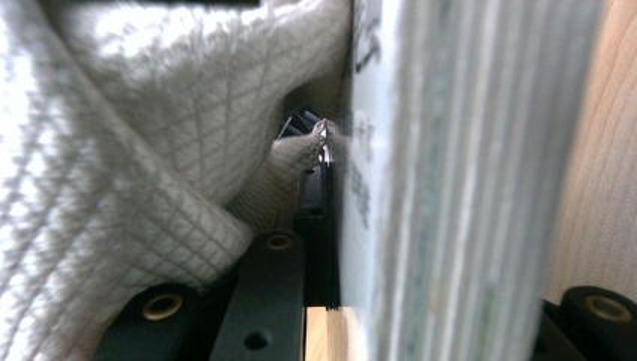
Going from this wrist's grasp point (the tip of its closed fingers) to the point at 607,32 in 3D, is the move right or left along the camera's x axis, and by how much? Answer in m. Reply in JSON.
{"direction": "right", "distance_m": 0.195}

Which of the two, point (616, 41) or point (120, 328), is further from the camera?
point (616, 41)

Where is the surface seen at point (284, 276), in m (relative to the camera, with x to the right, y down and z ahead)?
(-0.007, 0.020, 0.067)

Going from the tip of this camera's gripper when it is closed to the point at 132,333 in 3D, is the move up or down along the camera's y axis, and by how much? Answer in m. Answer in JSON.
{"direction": "down", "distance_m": 0.019}

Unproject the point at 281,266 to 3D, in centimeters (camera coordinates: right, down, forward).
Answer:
(-0.8, 1.8, 7.0)

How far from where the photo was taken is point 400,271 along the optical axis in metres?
0.05

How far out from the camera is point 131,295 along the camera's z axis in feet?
0.20

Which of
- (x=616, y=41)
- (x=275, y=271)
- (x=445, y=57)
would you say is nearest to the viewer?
(x=445, y=57)

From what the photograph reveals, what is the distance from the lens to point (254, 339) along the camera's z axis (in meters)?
0.05

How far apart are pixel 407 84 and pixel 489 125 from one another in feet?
0.04

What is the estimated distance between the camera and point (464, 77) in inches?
1.62

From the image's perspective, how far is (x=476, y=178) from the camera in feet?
0.14

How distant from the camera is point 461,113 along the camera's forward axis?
0.04 m

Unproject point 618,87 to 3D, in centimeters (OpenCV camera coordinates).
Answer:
(19.0, -5.8, 20.4)

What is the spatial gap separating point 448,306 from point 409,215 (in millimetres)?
16

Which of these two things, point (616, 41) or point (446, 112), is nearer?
point (446, 112)

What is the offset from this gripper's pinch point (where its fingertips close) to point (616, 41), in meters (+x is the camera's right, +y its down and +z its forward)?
(0.193, -0.102, 0.108)

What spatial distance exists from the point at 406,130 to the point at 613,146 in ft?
0.71

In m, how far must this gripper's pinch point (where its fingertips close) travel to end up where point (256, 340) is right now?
0.07

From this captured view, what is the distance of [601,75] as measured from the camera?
21.8 cm

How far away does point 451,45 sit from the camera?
1.58 inches

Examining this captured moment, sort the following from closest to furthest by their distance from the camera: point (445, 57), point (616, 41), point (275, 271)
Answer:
point (445, 57) < point (275, 271) < point (616, 41)

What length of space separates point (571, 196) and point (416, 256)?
20.1cm

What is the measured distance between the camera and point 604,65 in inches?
8.67

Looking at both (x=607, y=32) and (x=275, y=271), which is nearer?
(x=275, y=271)

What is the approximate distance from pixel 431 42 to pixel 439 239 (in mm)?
26
